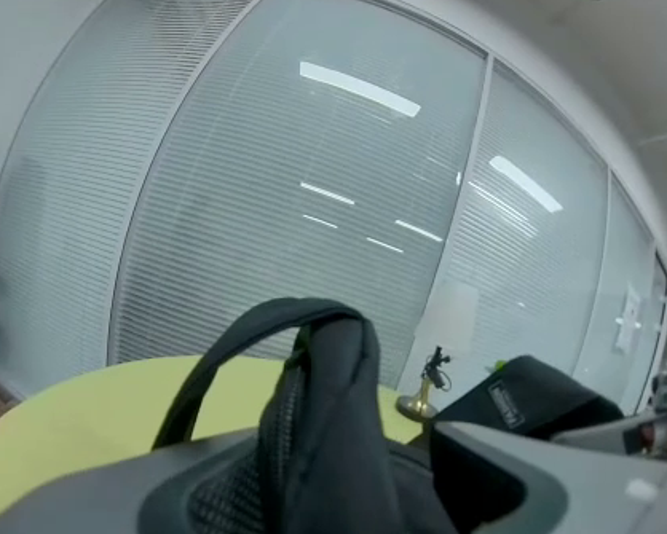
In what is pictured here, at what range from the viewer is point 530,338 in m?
0.882

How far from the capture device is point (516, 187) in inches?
35.64

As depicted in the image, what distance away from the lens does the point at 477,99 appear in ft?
2.985

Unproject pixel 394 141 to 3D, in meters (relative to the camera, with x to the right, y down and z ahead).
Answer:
(0.219, -0.474, 0.847)

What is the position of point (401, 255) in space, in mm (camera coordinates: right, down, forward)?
(236, -43, 826)

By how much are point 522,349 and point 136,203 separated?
1674 millimetres

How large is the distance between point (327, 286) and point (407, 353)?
0.379m

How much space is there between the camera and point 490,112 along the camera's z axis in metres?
0.913

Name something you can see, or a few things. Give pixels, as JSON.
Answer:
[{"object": "black shoulder strap", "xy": [318, 440]}]

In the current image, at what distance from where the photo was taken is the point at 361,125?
2.739 ft

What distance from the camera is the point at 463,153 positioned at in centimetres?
88.0

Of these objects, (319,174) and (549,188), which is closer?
(319,174)

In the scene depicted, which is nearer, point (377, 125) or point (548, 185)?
point (377, 125)

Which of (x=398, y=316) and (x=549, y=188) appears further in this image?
(x=549, y=188)

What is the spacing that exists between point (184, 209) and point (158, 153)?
0.248 meters

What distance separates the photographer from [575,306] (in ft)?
3.065

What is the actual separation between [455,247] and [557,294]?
0.687 metres

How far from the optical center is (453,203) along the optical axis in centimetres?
86.2
